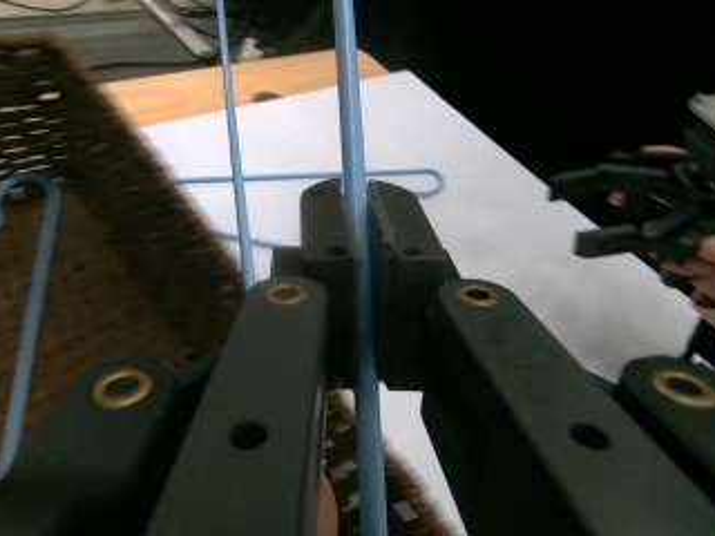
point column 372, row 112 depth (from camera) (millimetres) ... 618
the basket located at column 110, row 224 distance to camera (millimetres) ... 340
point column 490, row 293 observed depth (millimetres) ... 82
